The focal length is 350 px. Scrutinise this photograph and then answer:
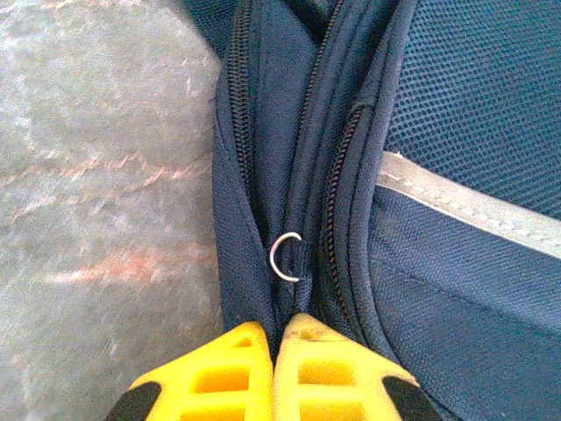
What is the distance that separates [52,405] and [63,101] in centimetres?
8.8

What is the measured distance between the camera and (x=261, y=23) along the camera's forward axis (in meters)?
0.106

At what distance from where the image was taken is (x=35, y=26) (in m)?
0.110

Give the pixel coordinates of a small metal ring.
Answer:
(287, 257)

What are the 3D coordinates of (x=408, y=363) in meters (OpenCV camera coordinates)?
(0.040, 0.046, 0.104)

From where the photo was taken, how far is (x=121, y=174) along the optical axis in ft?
0.356

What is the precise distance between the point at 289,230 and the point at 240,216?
1.5 centimetres

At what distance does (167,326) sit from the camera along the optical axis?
0.103m

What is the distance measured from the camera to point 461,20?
0.317 feet

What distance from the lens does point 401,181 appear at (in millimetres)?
98

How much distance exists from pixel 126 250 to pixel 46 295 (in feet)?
0.077

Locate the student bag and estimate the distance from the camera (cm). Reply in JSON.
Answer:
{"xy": [456, 114], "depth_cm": 9.6}

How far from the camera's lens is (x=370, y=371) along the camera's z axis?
64mm

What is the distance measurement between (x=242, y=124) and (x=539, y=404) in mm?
126

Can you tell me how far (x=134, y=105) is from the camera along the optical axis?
0.377 feet

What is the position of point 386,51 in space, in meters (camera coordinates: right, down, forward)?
(0.030, -0.044, 0.094)
